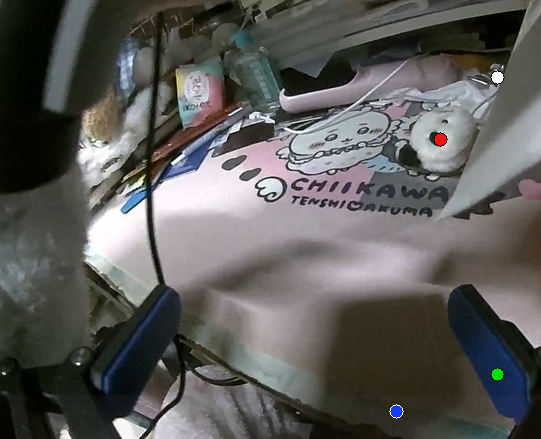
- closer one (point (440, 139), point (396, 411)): point (396, 411)
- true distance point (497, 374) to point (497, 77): 28 cm
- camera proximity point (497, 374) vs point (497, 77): point (497, 374)
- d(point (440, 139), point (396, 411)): 16 cm
